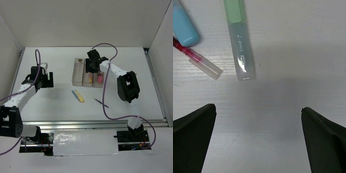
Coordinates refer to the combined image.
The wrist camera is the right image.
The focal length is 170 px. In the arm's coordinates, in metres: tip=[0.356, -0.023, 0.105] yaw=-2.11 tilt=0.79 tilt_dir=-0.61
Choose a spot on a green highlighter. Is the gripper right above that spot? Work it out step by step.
Green highlighter: at (238, 32)
Going straight down, the gripper lands at: (256, 96)
Error right in the image ≈ -0.023 m
Error up in the image ≈ 0.084 m
Image right, in the arm's axes = (cos(yaw), sin(yaw)) = (cos(-2.11), sin(-2.11)) = (-0.513, -0.858)
Image up, in the arm's axes = (-sin(yaw), cos(yaw)) = (0.858, -0.513)
Move = error right × image right + error up × image up = -0.023 × (-0.513, -0.858) + 0.084 × (0.858, -0.513) = (0.084, -0.023) m
Goal = tip + move = (0.356, -0.023) + (0.084, -0.023) = (0.440, -0.046) m
Distance to move = √(0.084² + (-0.023)²) = 0.087 m
Lined up (within 0.02 m)? 0.087 ≥ 0.02, so no
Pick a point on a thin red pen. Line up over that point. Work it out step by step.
Thin red pen: at (173, 41)
Going straight down, the gripper lands at: (256, 96)
Error right in the image ≈ -0.106 m
Error up in the image ≈ 0.072 m
Image right, in the arm's axes = (cos(yaw), sin(yaw)) = (cos(-2.11), sin(-2.11)) = (-0.513, -0.858)
Image up, in the arm's axes = (-sin(yaw), cos(yaw)) = (0.858, -0.513)
Move = error right × image right + error up × image up = -0.106 × (-0.513, -0.858) + 0.072 × (0.858, -0.513) = (0.116, 0.054) m
Goal = tip + move = (0.356, -0.023) + (0.116, 0.054) = (0.472, 0.031) m
Distance to move = √(0.116² + 0.054²) = 0.128 m
Already lined up (within 0.02 m)? 0.128 ≥ 0.02, so no
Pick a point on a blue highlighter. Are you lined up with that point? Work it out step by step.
Blue highlighter: at (176, 15)
Going straight down, the gripper lands at: (256, 96)
Error right in the image ≈ -0.096 m
Error up in the image ≈ 0.101 m
Image right, in the arm's axes = (cos(yaw), sin(yaw)) = (cos(-2.11), sin(-2.11)) = (-0.513, -0.858)
Image up, in the arm's axes = (-sin(yaw), cos(yaw)) = (0.858, -0.513)
Move = error right × image right + error up × image up = -0.096 × (-0.513, -0.858) + 0.101 × (0.858, -0.513) = (0.136, 0.031) m
Goal = tip + move = (0.356, -0.023) + (0.136, 0.031) = (0.492, 0.008) m
Distance to move = √(0.136² + 0.031²) = 0.139 m
Lined up (within 0.02 m)? 0.139 ≥ 0.02, so no
